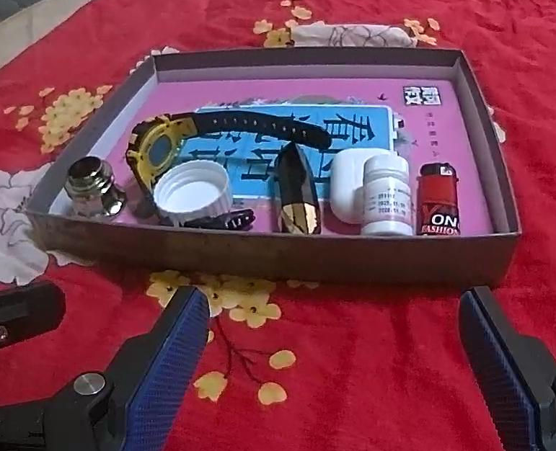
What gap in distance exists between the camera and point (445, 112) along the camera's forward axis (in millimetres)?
327

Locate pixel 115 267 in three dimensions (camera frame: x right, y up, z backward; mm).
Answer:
(-103, -28, -269)

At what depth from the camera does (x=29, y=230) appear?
27.9cm

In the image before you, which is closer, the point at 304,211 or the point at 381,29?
the point at 304,211

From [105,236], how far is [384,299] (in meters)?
0.164

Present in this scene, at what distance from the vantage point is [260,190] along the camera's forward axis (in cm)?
29.0

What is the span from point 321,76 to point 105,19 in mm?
409

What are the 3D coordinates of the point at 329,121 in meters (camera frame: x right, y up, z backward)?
(0.040, 0.081, -0.338)

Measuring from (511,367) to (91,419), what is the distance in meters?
0.083

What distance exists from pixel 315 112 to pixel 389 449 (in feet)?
0.846

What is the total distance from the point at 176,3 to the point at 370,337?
1.872 feet

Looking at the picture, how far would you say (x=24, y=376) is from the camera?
21.1 cm

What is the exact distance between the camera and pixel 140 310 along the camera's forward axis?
244 mm

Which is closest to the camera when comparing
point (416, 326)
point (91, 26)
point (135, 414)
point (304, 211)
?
point (135, 414)

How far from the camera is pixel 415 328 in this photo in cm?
21.5

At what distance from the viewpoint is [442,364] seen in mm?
197

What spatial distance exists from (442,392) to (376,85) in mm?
271

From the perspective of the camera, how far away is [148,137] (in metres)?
0.285

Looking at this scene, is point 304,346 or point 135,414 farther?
point 304,346

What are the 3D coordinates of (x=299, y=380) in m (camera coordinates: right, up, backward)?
(0.009, -0.073, -0.203)

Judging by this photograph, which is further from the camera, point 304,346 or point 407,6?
point 407,6

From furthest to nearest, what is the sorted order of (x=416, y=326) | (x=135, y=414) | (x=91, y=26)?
(x=91, y=26)
(x=416, y=326)
(x=135, y=414)

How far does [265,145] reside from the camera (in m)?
0.323
